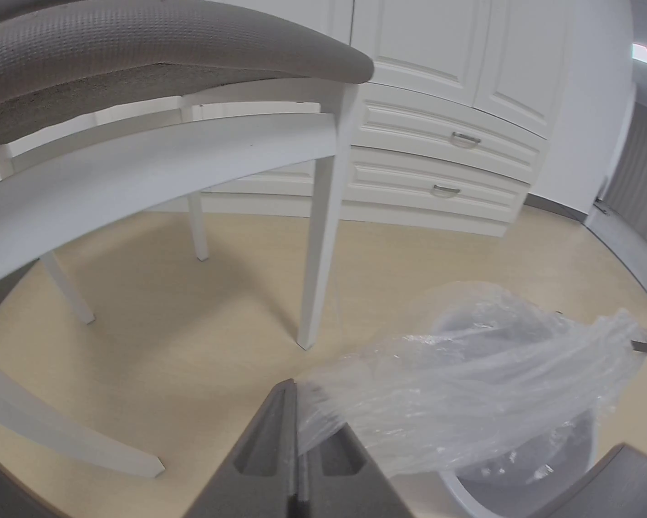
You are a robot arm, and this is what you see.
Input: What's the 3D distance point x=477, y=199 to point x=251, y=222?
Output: Around 82.2 centimetres.
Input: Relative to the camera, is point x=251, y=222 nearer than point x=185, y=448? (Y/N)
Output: N.
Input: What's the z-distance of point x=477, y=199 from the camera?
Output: Around 79.1 centimetres.
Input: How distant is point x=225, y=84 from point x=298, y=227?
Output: Around 53.2 centimetres.
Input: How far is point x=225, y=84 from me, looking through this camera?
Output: Around 25.0 centimetres.
